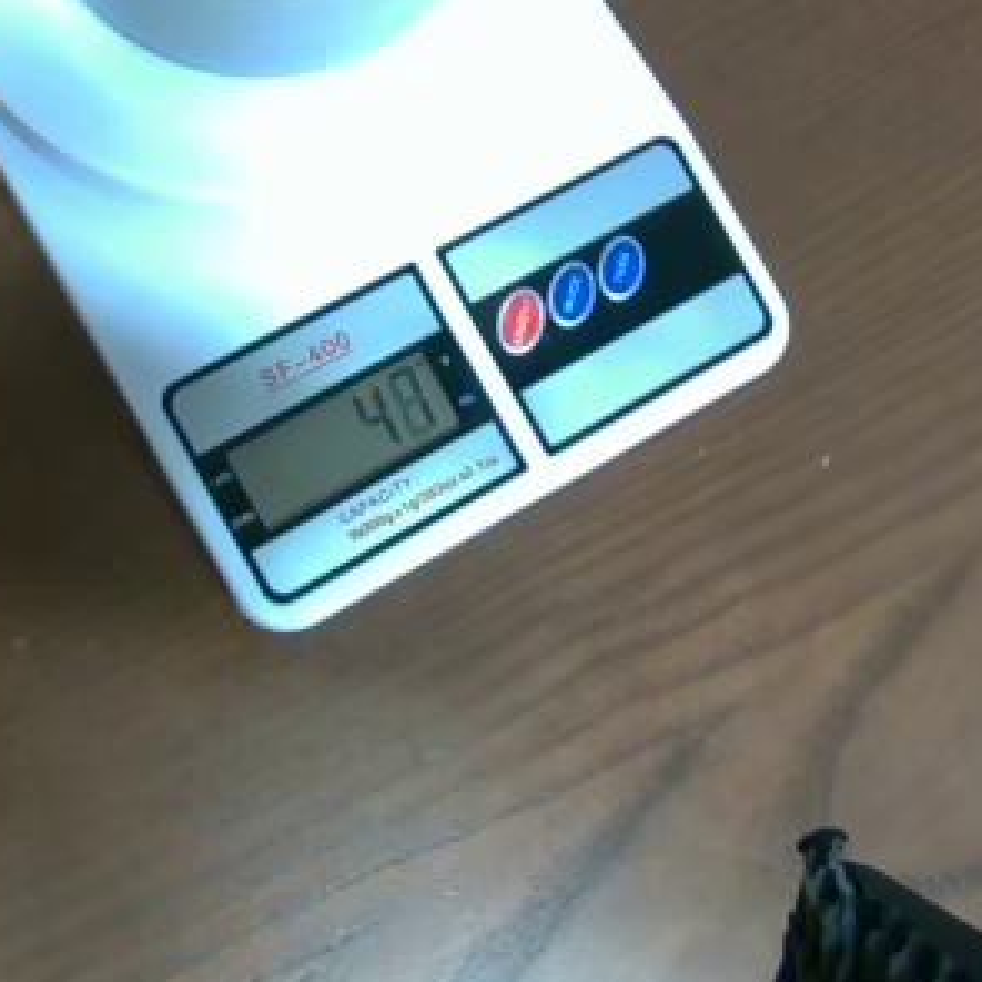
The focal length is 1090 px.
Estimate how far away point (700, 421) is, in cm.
27.3
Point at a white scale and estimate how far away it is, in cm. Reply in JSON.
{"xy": [98, 221], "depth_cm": 24.6}
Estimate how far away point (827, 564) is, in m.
0.269
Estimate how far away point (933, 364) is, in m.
0.281
